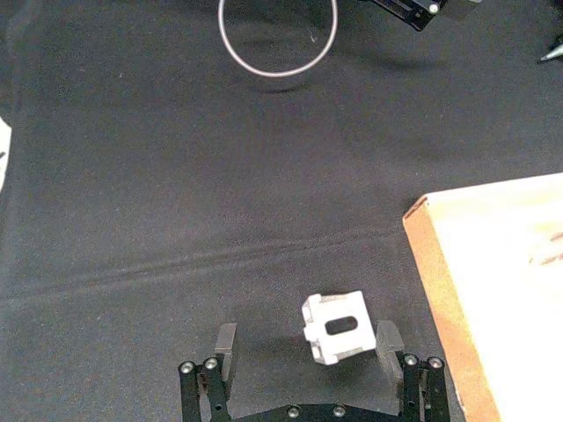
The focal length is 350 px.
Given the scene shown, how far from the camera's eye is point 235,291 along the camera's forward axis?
219 millimetres

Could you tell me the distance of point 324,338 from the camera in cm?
17.7

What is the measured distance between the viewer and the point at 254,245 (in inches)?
9.11

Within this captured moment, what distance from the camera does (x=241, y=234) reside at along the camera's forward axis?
234 millimetres

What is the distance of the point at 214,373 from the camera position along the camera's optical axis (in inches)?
5.13

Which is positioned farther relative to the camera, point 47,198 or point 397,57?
point 397,57

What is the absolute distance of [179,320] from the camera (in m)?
0.21

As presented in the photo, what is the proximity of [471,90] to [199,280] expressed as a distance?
10.77 inches

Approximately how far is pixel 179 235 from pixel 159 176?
47mm

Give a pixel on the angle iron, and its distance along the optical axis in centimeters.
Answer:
(335, 327), 21.4 centimeters

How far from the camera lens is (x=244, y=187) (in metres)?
0.25

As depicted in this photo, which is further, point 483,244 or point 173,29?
point 173,29

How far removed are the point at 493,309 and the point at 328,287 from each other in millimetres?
110

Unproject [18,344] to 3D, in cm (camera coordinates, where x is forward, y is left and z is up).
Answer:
(20.0, 15.3, -7.7)

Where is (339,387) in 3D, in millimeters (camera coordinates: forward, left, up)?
(203, -35, -103)

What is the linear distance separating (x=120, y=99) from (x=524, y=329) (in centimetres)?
32.9

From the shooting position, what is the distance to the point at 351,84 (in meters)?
0.29

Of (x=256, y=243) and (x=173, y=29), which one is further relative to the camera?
(x=173, y=29)
